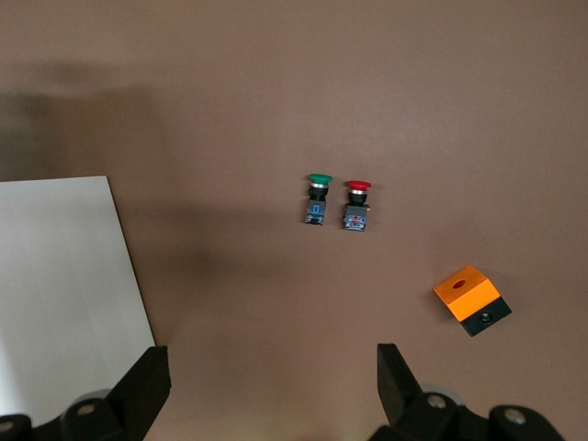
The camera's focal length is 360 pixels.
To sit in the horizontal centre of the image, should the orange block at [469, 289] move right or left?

Left

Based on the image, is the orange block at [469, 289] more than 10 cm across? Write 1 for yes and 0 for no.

0

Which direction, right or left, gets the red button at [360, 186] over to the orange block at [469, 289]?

Right

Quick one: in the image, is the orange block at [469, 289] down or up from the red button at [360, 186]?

Down

